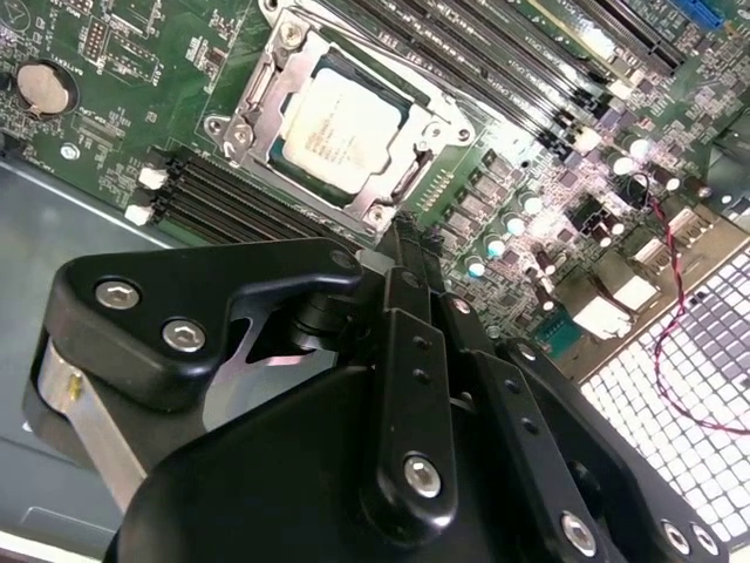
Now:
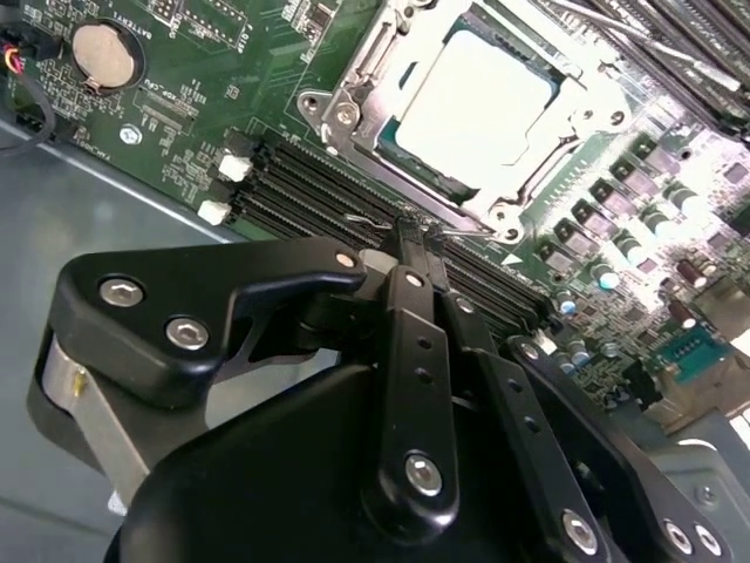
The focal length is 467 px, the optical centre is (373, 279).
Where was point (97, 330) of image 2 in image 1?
on the gripper
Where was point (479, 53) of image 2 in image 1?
[341, 85]
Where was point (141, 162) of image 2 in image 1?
[80, 174]
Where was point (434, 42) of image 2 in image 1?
[304, 77]
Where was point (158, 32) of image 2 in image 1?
[88, 70]
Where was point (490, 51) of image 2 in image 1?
[349, 83]
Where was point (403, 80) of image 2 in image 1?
[284, 107]
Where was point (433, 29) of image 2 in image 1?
[302, 67]
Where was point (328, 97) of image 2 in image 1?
[228, 121]
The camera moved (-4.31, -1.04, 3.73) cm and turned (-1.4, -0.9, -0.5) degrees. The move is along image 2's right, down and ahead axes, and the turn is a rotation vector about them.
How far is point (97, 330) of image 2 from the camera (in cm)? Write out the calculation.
In image 1: it moves with the camera, so can't triangulate
Depth by eye ≈ 6.7 cm
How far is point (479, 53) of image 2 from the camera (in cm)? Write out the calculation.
In image 1: (341, 85)
Lens distortion: small
Corrected for the turn = (341, 85) rotated by (1.4, 0.9, 0.5) degrees = (350, 71)
Parallax in x = 350 - 479 = -129 px
Pixels from centre = 350 - 373 = -23 px
Depth = (focal length · move right - pixels from centre · move ahead) / parallax = (467 · (-4.31) - (-23) · 3.73) / (-129) = (-2012.77 - (-85.79)) / (-129) = -1926.98 / (-129) = 14.9 cm
